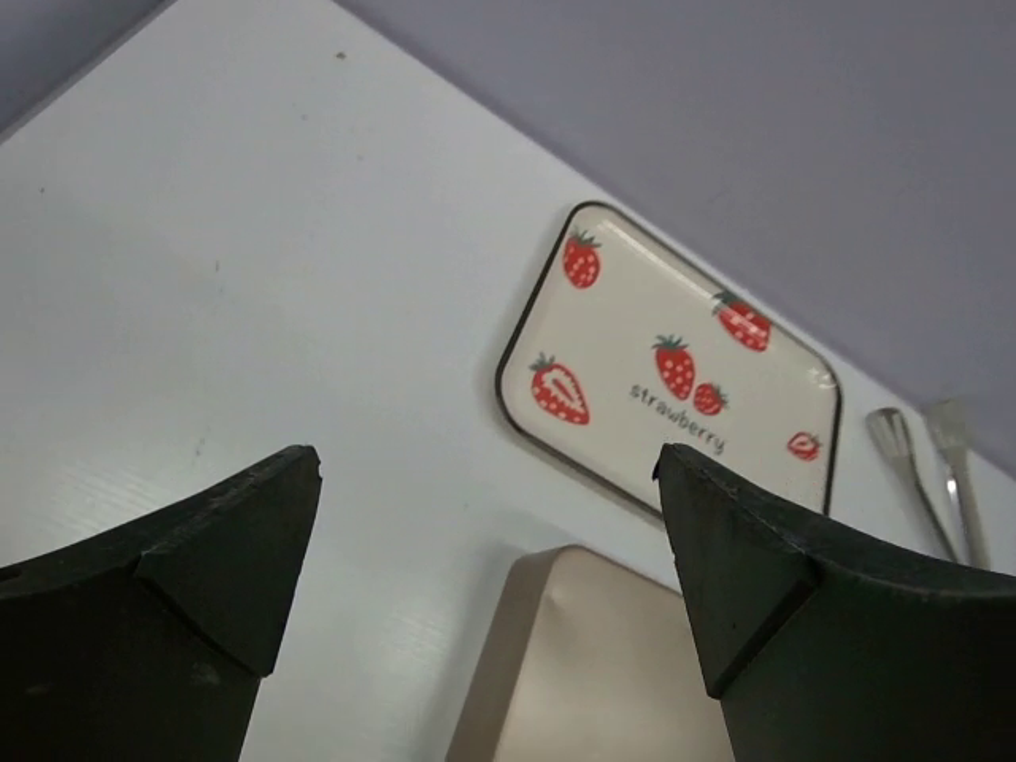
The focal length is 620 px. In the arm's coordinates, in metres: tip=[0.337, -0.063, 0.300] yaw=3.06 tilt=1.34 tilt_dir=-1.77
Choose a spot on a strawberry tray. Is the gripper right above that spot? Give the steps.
Strawberry tray: pixel (632, 356)
Spot straight below the gripper: (304, 586)
Gap right in the picture: about 0.260 m
Gap up in the picture: about 0.213 m
Picture right, in the arm's axes = (cos(yaw), sin(yaw)) = (cos(3.06), sin(3.06)) = (-0.997, 0.082)
Picture up, in the arm's axes = (-sin(yaw), cos(yaw)) = (-0.082, -0.997)
Move = gap right * picture right + gap up * picture up = 0.260 * (-0.997, 0.082) + 0.213 * (-0.082, -0.997) = (-0.277, -0.191) m
Target = tip + move = (0.337, -0.063) + (-0.277, -0.191) = (0.060, -0.254) m
Length of the move = sqrt((-0.277)^2 + (-0.191)^2) = 0.336 m
Lined up (within 0.02 m)? 0.336 >= 0.02, so no
